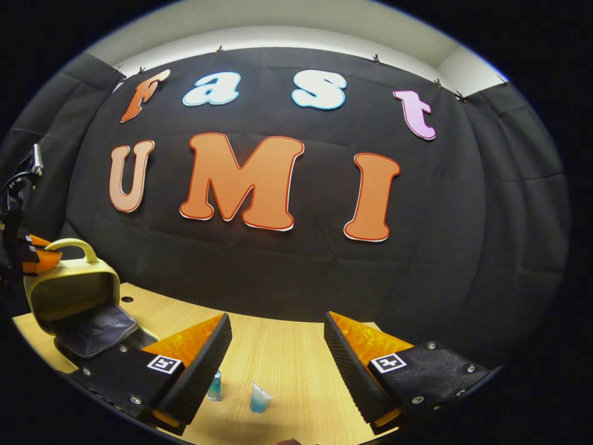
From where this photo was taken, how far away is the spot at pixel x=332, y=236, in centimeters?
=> approximately 57.9 centimeters
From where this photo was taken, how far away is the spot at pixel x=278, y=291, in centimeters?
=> approximately 60.3 centimeters
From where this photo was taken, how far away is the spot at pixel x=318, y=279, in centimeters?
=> approximately 59.5 centimeters
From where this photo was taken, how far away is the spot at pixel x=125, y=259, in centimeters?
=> approximately 56.5 centimeters
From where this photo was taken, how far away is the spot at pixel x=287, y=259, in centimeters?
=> approximately 58.3 centimeters
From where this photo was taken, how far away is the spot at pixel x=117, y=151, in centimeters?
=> approximately 52.8 centimeters
